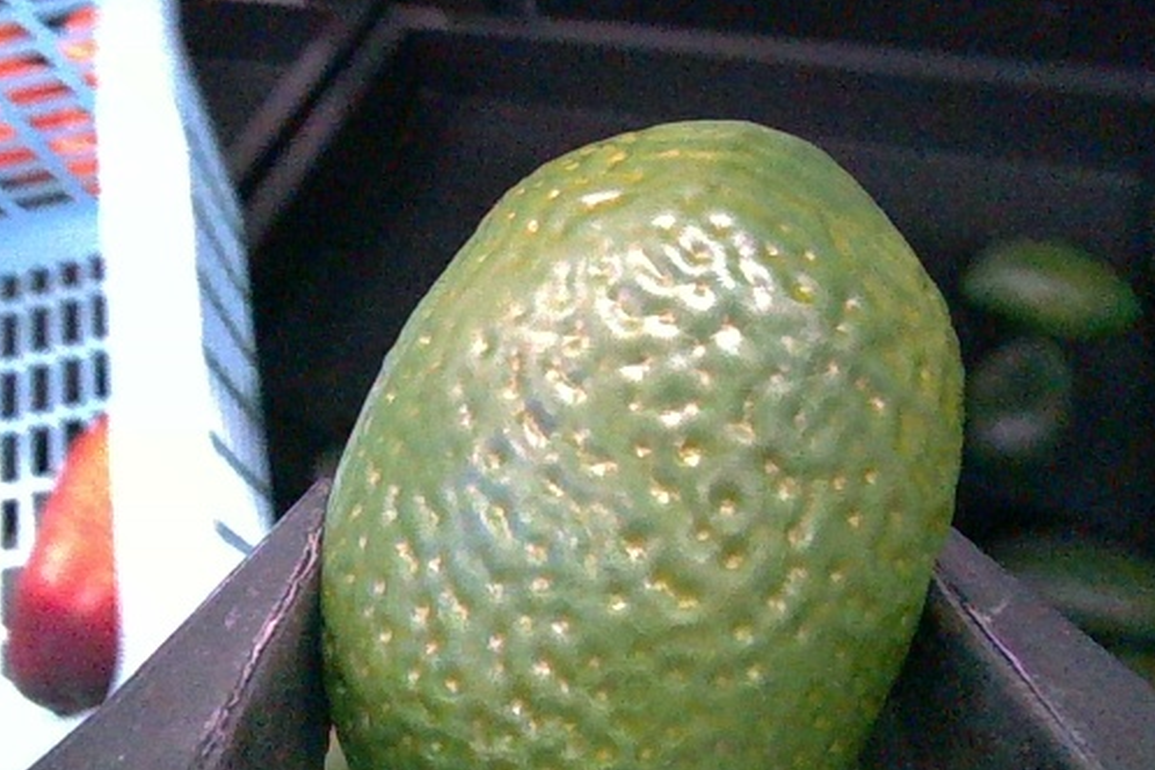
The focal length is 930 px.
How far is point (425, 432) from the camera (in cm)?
7.6
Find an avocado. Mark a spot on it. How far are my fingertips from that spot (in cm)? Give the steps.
Where the fingertips would meet: pixel (604, 517), depth: about 10.0 cm
Avocado: pixel (648, 418), depth: about 6.9 cm
Forward = object depth - fingertip depth = 6.9 - 10.0 = -3.1 cm
Right of the fingertips: about 0.1 cm
Down from the fingertips: about -1.4 cm
Straight-line distance = sqrt(forward^2 + right^2 + down^2) = sqrt((-3.1)^2 + 0.1^2 + (-1.4)^2) = 3.4 cm
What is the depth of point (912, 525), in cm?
7.4
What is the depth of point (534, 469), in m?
0.070
